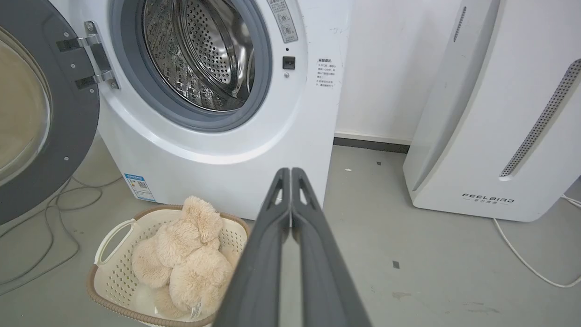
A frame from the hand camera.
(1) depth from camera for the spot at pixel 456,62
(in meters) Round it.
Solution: 0.56 meters or so.
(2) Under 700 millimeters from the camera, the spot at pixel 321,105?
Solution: yes
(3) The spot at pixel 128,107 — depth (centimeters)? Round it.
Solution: Depth: 54 centimeters.
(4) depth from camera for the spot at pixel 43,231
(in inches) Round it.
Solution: 26 inches or so.
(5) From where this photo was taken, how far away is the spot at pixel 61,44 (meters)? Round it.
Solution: Its depth is about 0.40 meters.
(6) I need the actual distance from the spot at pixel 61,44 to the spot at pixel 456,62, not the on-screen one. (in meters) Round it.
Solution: Estimated: 0.85 meters.
